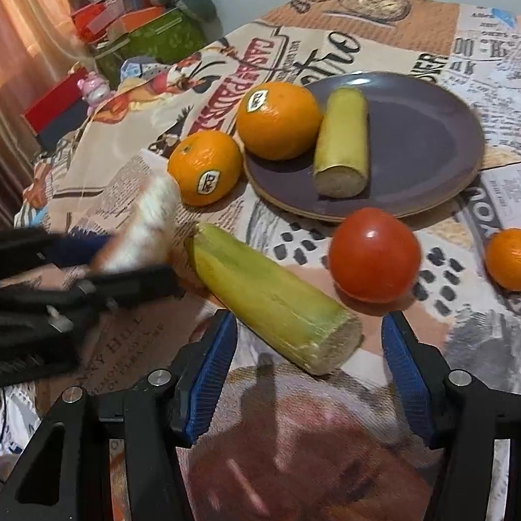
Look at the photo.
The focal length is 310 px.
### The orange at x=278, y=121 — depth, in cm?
The camera is 20.7cm from the orange at x=278, y=121.

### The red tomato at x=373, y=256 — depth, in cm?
The camera is 13.9cm from the red tomato at x=373, y=256.

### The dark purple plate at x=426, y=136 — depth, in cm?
The camera is 22.9cm from the dark purple plate at x=426, y=136.

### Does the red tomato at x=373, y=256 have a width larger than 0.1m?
no

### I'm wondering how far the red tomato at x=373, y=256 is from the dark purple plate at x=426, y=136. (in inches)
About 5.7in.

